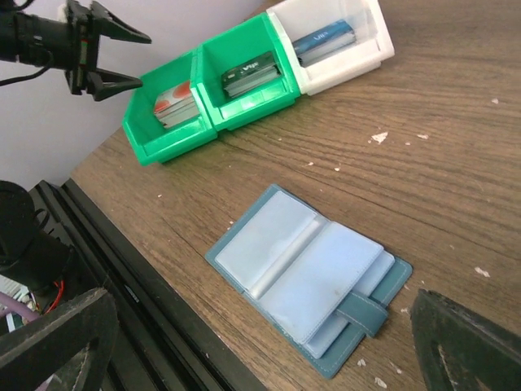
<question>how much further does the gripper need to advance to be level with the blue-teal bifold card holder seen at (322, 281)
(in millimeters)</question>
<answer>122 millimeters</answer>
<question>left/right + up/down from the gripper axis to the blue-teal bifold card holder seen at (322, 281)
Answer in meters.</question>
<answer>0.046 meters right, then 0.092 meters down</answer>
